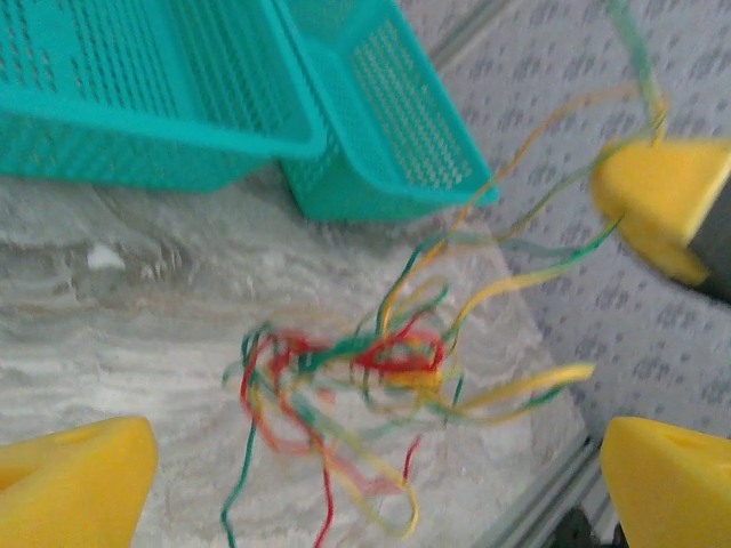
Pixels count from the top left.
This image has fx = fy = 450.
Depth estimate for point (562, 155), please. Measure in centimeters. 72.9 centimeters
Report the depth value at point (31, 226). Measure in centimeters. 26.6 centimeters
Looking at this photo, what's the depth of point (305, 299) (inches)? 15.3 inches
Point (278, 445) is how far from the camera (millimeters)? 309 millimeters
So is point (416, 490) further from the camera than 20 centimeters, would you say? yes
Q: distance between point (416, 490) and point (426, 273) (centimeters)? 24.9 centimeters
